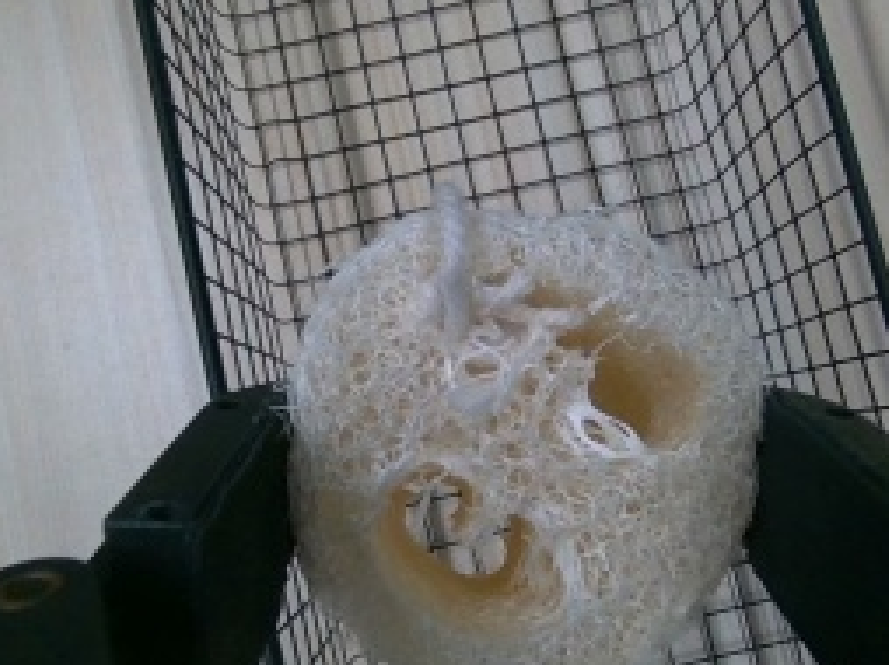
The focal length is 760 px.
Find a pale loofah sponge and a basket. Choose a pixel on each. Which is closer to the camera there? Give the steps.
Pale loofah sponge: pixel (526, 383), depth ≈ 8.6 cm
Basket: pixel (575, 85), depth ≈ 24.7 cm
Comparison: 8.6 < 24.7
Closer to the camera: pale loofah sponge
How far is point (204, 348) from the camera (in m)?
0.161
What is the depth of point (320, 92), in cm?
24.8
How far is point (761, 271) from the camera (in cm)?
24.1
